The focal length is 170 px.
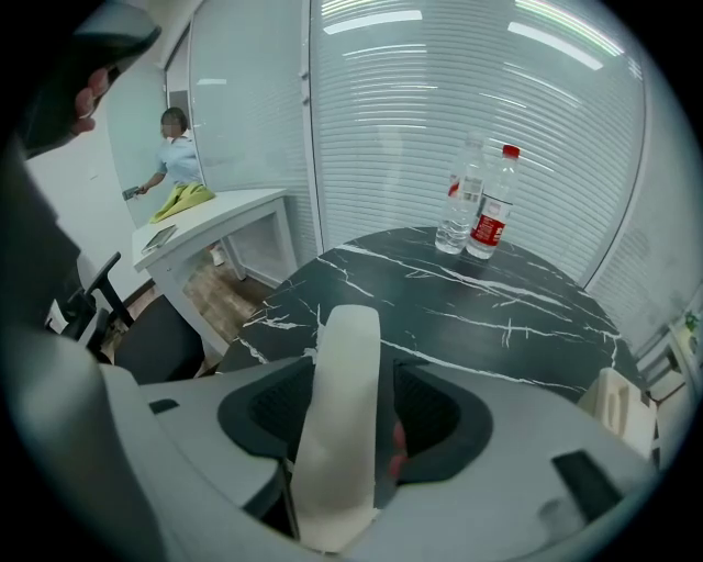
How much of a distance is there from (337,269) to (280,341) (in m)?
0.141

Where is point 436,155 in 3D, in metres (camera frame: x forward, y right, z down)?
(0.372, 0.237, -0.342)

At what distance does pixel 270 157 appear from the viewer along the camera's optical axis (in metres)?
0.591

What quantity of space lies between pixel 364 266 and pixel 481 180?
25.1 cm

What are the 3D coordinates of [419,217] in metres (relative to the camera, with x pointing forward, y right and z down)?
(0.506, 0.221, -0.195)

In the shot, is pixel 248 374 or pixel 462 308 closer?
pixel 248 374

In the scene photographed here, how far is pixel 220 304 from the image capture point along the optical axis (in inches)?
44.08

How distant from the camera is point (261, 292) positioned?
4.021 feet

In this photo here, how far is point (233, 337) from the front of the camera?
0.915 meters

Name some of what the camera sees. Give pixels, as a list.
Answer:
- cream telephone handset (338, 417)

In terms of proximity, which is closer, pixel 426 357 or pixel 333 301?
pixel 426 357

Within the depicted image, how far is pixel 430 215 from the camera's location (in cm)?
48.5

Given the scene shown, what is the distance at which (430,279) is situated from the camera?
0.805 ft

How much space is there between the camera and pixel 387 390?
128 mm

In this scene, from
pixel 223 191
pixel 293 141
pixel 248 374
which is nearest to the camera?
pixel 248 374

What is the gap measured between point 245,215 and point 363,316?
0.576m

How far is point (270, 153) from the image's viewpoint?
0.577m
